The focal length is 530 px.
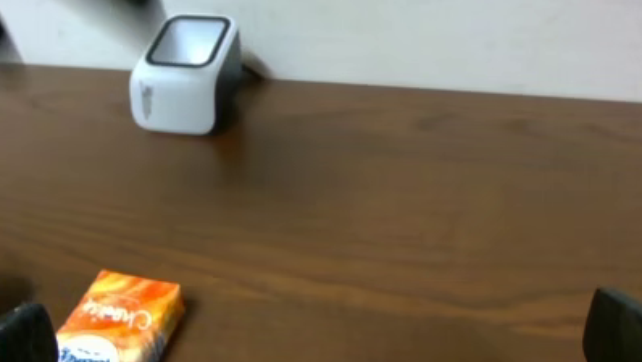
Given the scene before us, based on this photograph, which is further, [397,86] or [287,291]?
[397,86]

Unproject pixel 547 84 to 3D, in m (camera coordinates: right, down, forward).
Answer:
(0.250, -0.106, 0.574)

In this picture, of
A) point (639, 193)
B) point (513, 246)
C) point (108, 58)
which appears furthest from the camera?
point (108, 58)

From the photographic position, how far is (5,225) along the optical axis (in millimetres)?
398

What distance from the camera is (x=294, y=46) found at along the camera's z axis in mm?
605

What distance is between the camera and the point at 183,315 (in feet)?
1.059

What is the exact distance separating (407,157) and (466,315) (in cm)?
18.6

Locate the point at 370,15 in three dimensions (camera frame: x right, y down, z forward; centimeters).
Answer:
(5.4, -18.3, 57.0)

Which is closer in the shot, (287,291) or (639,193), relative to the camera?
(287,291)

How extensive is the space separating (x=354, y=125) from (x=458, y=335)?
268 mm

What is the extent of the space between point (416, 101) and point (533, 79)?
130mm

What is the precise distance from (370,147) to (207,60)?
0.177 meters

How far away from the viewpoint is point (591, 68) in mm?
556

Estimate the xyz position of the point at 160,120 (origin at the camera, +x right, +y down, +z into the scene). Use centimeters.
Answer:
(-15.7, -6.0, 50.8)

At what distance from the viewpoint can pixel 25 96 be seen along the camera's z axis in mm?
597

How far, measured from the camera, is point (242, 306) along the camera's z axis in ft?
1.081

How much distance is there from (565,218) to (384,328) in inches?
7.07

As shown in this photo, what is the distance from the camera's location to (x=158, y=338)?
0.943ft

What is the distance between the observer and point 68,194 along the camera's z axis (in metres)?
0.431

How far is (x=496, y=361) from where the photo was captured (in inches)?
11.61

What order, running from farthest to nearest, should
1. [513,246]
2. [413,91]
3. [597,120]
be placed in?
[413,91] → [597,120] → [513,246]

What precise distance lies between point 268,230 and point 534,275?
0.186 m

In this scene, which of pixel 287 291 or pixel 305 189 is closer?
pixel 287 291
